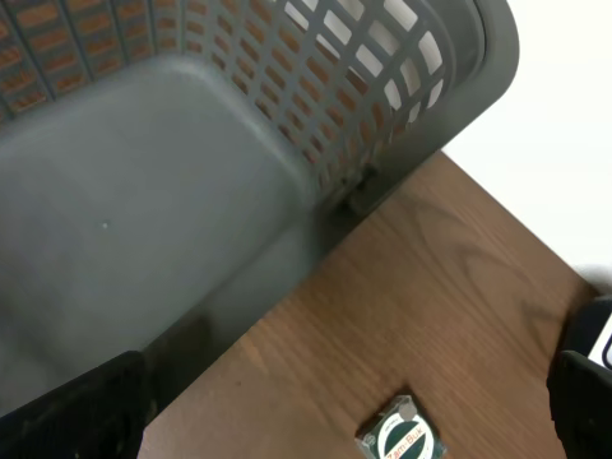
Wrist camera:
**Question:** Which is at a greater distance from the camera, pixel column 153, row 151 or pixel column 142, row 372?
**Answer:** It's pixel column 153, row 151.

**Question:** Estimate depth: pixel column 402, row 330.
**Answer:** Maybe 17.4 inches.

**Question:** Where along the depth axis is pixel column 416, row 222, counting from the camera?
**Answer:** The camera is 19.4 inches from pixel column 416, row 222.

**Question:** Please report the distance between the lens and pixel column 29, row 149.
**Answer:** Looks like 14.1 inches.

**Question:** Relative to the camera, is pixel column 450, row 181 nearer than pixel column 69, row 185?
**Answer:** no

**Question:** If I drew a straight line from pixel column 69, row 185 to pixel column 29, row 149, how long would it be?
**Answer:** I get 1.6 inches.

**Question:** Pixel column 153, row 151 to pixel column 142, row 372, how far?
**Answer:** It's about 12.8 inches.

